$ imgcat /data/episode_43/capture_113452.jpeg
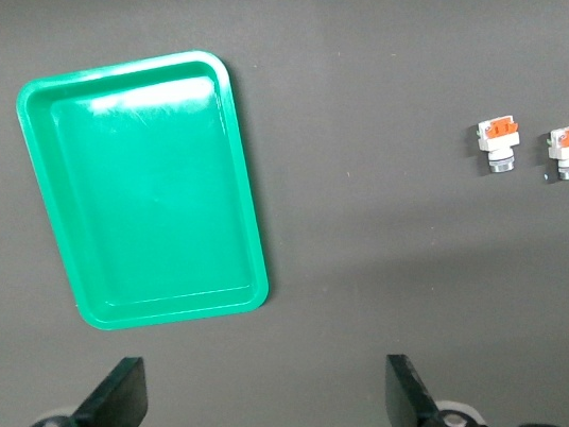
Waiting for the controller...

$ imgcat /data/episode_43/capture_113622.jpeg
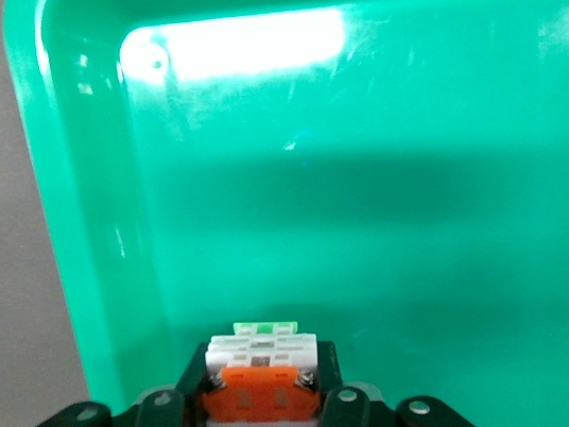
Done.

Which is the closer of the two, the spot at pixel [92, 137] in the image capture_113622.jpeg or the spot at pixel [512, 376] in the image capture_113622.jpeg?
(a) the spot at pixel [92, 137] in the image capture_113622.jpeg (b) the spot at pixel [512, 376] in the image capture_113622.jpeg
a
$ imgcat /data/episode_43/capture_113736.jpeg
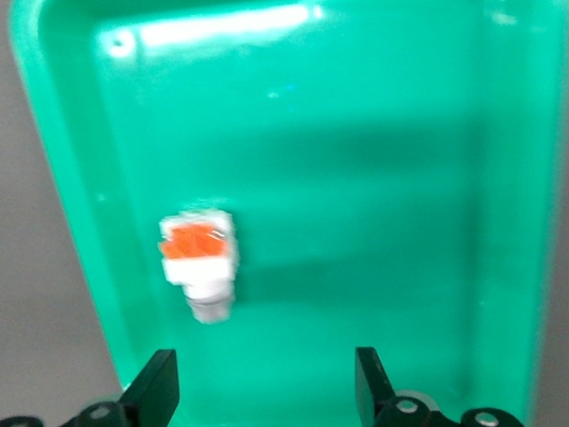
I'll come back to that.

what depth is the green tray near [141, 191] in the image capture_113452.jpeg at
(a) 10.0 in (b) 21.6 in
b
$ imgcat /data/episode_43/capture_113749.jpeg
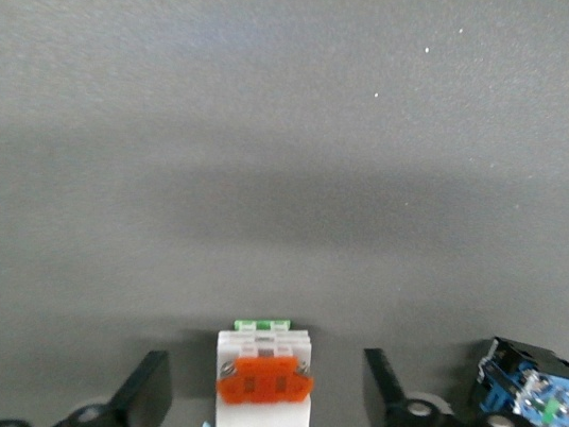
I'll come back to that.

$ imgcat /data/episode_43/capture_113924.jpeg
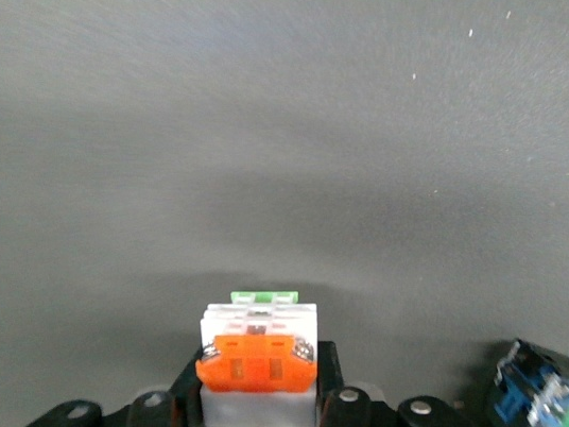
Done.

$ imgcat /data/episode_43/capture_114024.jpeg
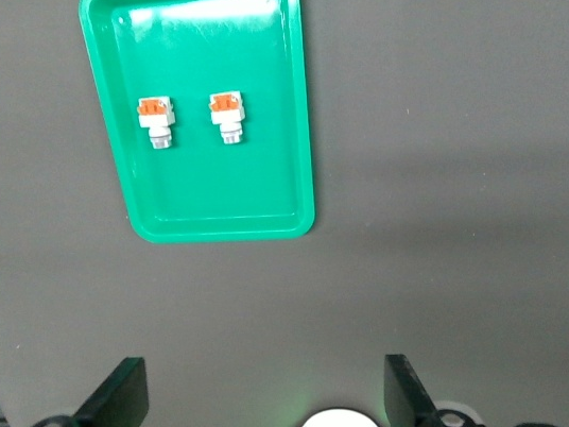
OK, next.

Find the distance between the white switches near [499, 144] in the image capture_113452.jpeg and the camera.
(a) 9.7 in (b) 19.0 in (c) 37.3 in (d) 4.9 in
b
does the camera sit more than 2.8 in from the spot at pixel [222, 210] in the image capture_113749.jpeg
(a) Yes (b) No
a
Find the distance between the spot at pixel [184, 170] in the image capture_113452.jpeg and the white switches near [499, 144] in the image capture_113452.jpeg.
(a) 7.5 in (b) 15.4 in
b
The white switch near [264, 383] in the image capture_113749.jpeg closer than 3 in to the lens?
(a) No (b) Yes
a
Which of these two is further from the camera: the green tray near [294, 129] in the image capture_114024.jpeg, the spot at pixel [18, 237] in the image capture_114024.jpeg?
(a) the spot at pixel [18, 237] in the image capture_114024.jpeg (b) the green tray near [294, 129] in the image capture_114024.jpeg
a
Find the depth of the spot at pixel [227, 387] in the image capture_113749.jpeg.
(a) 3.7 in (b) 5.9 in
b
